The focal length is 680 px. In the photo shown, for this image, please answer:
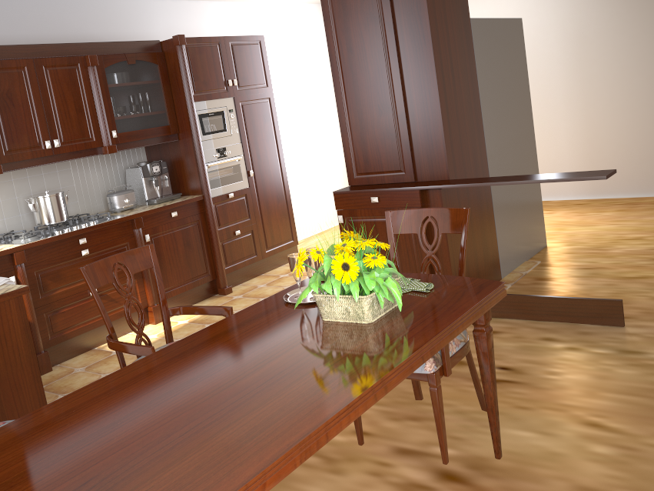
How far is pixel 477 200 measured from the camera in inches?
172

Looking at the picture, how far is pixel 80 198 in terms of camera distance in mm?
5088

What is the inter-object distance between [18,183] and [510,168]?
3.46 metres

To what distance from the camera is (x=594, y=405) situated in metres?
2.83

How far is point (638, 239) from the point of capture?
5.15m

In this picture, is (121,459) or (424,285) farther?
(424,285)

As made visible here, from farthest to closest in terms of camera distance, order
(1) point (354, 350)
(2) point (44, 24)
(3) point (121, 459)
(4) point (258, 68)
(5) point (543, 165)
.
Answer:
(5) point (543, 165)
(4) point (258, 68)
(2) point (44, 24)
(1) point (354, 350)
(3) point (121, 459)

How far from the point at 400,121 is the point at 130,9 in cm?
269

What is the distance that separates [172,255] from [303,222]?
7.67ft

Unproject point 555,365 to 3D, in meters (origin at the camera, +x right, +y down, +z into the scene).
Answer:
(1.07, 0.56, 3.26)

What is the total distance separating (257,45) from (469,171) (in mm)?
2466

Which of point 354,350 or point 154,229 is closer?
point 354,350

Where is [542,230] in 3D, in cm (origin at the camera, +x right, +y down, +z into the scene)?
(168, -12, 531)

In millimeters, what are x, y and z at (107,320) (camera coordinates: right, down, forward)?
(-776, 264, 2405)

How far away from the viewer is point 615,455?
8.08 ft

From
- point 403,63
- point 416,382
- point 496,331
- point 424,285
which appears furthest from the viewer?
point 403,63

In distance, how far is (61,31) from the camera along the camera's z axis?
494cm

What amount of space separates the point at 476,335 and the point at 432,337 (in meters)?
0.41

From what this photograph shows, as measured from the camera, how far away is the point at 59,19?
4.93 metres

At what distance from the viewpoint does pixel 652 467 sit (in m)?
2.36

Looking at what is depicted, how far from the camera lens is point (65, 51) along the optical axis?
14.7 ft

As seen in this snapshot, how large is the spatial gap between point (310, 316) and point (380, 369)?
497 millimetres
